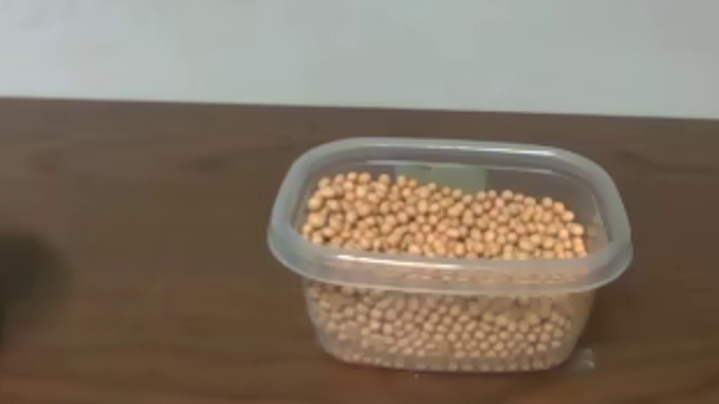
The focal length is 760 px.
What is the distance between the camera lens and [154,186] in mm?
520

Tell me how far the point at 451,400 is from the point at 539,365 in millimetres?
44

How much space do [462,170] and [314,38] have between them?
24.8cm

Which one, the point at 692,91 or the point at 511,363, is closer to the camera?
the point at 511,363

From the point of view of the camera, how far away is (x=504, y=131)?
58.4cm

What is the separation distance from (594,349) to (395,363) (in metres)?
0.101

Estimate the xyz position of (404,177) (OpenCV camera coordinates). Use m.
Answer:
(0.025, -0.012, 0.393)

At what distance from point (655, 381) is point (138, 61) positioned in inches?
18.09

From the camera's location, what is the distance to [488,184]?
1.291ft

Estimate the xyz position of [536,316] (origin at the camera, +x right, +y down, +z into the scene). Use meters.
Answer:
(0.077, 0.050, 0.319)

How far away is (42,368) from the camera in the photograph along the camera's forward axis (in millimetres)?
369

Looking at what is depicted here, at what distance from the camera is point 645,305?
1.276 ft

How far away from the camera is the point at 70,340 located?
38.7cm

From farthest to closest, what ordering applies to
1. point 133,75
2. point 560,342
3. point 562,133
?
point 133,75
point 562,133
point 560,342

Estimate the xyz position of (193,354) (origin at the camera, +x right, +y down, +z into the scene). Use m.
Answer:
(-0.077, 0.073, 0.372)

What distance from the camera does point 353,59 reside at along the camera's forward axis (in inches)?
23.86

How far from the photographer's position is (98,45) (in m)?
0.613

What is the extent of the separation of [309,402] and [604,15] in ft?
1.297

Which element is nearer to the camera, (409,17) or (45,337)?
(45,337)

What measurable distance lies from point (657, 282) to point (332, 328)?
192 millimetres

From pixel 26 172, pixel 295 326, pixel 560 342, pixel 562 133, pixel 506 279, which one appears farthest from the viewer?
pixel 562 133

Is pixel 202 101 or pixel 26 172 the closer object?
pixel 26 172

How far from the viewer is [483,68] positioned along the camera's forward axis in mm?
602
